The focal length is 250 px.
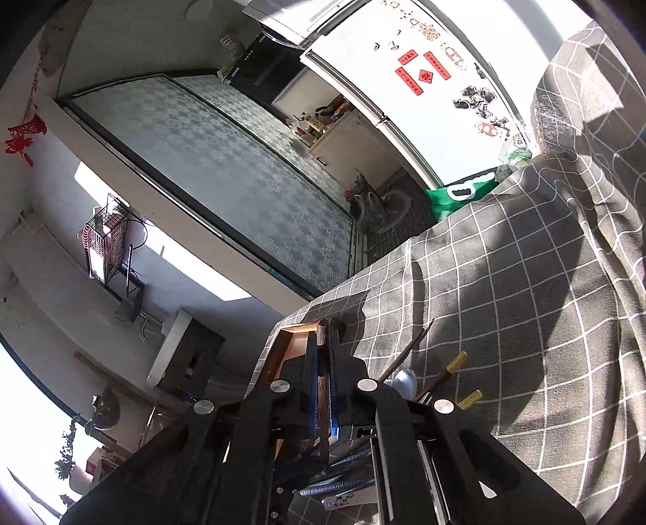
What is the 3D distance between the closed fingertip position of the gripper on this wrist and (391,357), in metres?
0.17

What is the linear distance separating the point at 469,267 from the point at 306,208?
1.31 meters

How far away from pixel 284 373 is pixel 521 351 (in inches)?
7.43

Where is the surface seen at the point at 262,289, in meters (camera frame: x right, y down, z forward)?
(-0.214, 0.063, 0.875)

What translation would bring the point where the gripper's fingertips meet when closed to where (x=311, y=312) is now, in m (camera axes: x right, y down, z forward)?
(-0.022, 0.043, 0.362)

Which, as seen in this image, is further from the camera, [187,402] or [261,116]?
[261,116]

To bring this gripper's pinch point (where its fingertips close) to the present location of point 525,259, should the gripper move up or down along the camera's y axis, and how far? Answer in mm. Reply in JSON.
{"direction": "up", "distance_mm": 49}

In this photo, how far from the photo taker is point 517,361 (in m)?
0.15

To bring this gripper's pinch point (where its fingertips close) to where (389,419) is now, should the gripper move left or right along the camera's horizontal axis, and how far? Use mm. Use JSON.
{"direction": "right", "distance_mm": 19}

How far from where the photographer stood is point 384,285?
348 mm

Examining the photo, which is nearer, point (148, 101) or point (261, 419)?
point (261, 419)

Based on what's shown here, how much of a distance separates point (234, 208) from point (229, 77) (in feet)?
5.37

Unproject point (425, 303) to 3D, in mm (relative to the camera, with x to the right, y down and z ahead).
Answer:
(123, 37, 277)

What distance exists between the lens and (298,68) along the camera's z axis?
68.31 inches

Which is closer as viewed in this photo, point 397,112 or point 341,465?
point 341,465

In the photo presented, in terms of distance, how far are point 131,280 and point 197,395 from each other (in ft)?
1.94

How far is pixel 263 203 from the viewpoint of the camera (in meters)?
1.20

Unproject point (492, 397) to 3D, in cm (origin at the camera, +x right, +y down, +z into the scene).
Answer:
(13.8, 10.1, 14.7)

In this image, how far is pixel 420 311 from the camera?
27.4 cm

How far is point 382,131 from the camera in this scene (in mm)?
625

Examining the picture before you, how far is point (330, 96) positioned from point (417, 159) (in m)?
1.81

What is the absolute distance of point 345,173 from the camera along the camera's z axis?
1.98 metres

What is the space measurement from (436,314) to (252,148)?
1.55 meters

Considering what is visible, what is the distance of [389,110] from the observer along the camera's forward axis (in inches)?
22.78

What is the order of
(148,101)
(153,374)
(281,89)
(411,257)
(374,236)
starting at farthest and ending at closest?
(281,89) → (374,236) → (148,101) → (153,374) → (411,257)

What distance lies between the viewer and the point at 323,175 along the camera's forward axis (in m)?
1.93

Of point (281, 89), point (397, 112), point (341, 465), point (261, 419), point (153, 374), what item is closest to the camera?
point (261, 419)
